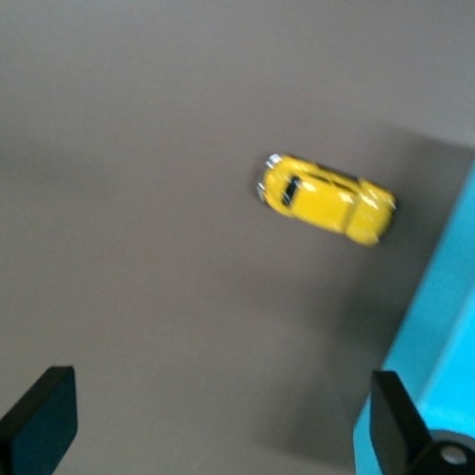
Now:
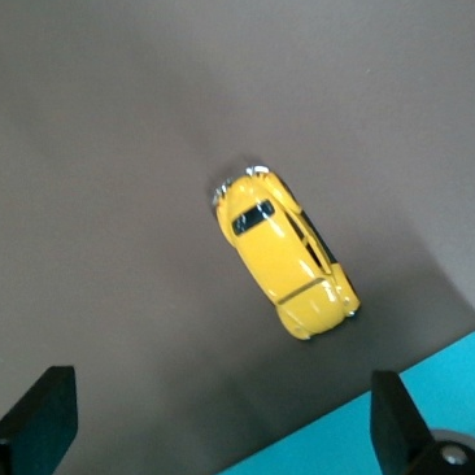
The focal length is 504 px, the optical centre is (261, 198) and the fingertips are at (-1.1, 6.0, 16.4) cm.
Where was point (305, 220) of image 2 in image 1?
[321, 168]
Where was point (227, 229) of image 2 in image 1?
[282, 208]
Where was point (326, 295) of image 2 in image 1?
[369, 205]
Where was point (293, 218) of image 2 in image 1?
[315, 173]
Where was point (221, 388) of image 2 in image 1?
[350, 301]
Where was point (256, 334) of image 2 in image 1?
[346, 258]
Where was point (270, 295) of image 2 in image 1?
[336, 229]
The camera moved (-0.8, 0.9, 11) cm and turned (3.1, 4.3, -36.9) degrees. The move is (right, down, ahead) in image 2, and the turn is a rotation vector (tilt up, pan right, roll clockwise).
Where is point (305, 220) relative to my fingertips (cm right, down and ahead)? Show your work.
In image 1: (321, 168)
Lens distortion: small
Without the rotation = (321, 168) rotated by (-3.1, -4.3, 36.9) degrees = (283, 224)
Parallax in x = 283 - 305 = -22 px
Pixels from centre = 283 - 261 = 22 px
Depth = (focal length × move right - pixels from centre × move ahead) / parallax = (504 × (-0.8) - 22 × 11) / (-22) = (-403.2 - 242) / (-22) = -645.2 / (-22) = 29.3 cm
Right of the camera = (x - centre x) × depth / focal length = (305 - 261) × 29.3 / 504 = 2.6 cm
Down from the camera = (y - centre y) × depth / focal length = (220 - 198) × 29.3 / 504 = 1.3 cm
From the fingertips = (right, down, depth) - fingertips = (2.6, 1.3, 29.3) - (-1.1, 6.0, 16.4) = (3.7, -4.7, 12.9) cm
Between the fingers? no
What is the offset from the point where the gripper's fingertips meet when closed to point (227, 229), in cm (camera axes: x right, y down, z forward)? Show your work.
In image 1: (282, 208)
Lens distortion: small
Without the rotation = (282, 208) rotated by (-3.1, -4.3, 36.9) degrees = (228, 232)
Parallax in y = 232 - 229 = 3 px, too small to triangulate
Estimated depth ≈ 29.2 cm
Right of the camera = (x - centre x) × depth / focal length = (227 - 261) × 29.2 / 504 = -2.0 cm
Down from the camera = (y - centre y) × depth / focal length = (229 - 198) × 29.2 / 504 = 1.8 cm
From the fingertips = (right, down, depth) - fingertips = (-2.0, 1.8, 29.2) - (-1.1, 6.0, 16.4) = (-0.9, -4.2, 12.8) cm
Between the fingers? no
